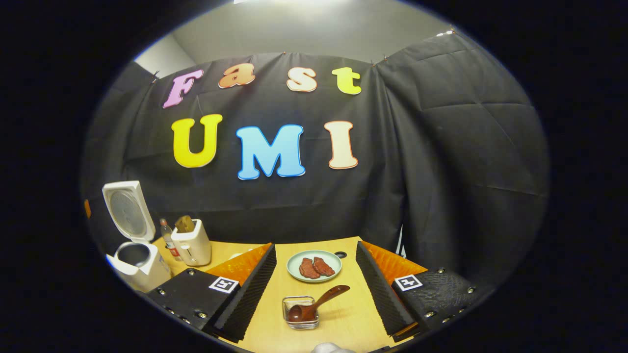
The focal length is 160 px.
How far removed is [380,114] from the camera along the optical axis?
836mm

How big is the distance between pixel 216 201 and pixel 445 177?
1117 mm

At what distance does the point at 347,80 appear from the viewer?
0.827 m

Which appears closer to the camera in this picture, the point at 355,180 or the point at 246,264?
the point at 246,264

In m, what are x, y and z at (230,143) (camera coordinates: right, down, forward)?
(-0.424, -0.203, 0.695)

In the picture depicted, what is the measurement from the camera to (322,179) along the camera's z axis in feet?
2.639

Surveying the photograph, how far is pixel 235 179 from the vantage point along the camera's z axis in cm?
71.3

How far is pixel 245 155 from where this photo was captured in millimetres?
719

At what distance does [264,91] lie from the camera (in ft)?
2.345

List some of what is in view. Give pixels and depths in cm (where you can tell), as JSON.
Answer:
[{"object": "wooden spoon", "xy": [317, 304]}, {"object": "chopstick holder", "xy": [311, 325]}, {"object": "wooden table", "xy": [344, 314]}, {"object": "plate", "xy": [314, 266], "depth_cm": 46.8}]

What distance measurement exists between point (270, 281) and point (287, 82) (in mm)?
1068

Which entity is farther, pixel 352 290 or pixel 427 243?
pixel 427 243

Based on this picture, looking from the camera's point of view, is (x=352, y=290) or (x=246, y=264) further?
(x=352, y=290)

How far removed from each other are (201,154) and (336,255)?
2.724 ft

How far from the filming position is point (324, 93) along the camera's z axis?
797 millimetres

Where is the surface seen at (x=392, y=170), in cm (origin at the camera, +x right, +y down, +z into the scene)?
(42.2, -5.5, 79.7)

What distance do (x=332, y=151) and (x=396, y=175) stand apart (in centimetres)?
37.8

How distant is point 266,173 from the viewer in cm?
74.7
